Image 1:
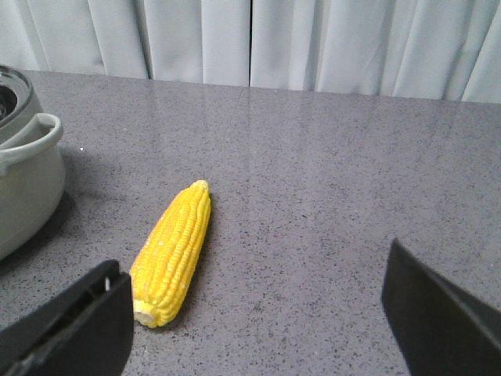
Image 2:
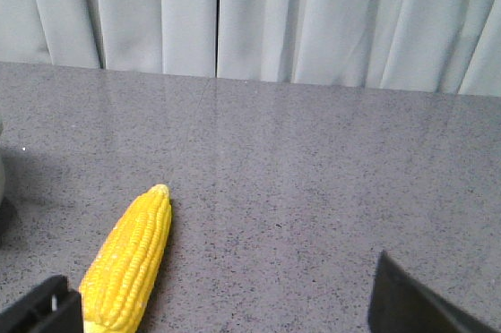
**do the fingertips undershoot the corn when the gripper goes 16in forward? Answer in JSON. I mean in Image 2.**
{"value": false}

